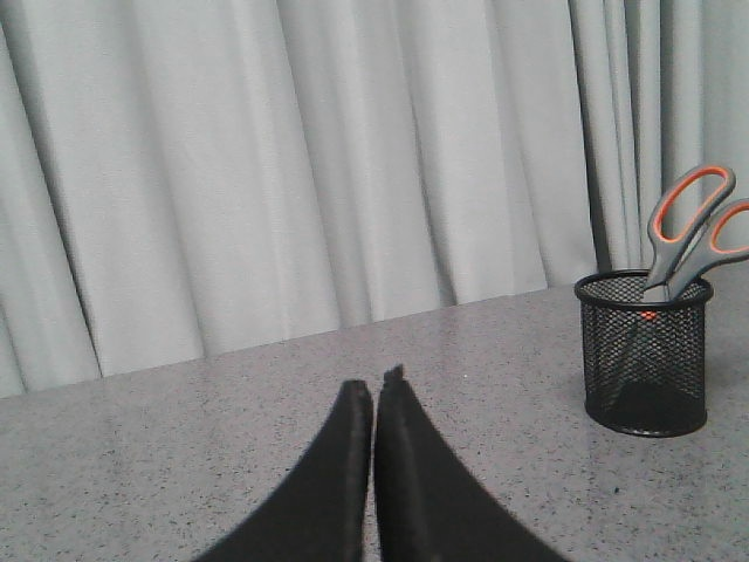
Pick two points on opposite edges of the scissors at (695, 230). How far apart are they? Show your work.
Physical size ≈ 7.9 cm
Opposite edges: (695, 168), (695, 276)
Size in the image = 276 - 168 = 108 px
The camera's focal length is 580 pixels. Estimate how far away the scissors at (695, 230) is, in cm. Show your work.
Depth = focal length * physical size / size in the image = 580 * 7.9 / 108 = 42.4 cm
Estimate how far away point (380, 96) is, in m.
0.66
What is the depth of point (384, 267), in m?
0.69
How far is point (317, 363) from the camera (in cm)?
59.4
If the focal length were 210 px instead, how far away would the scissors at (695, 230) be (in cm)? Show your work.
Depth = focal length * physical size / size in the image = 210 * 7.9 / 108 = 15.4 cm
